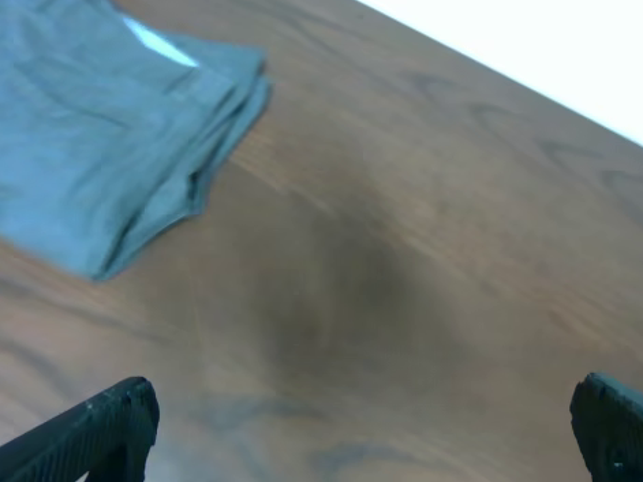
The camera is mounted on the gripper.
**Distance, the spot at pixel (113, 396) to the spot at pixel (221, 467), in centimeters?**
29.8 centimeters.

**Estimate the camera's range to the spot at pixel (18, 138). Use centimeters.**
42.0 centimeters.

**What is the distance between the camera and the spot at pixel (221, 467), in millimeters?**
344 millimeters.

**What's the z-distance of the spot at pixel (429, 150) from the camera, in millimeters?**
525 millimeters.

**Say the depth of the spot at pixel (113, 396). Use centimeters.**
8.5 centimeters.

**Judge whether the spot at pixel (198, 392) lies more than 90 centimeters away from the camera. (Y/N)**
N.

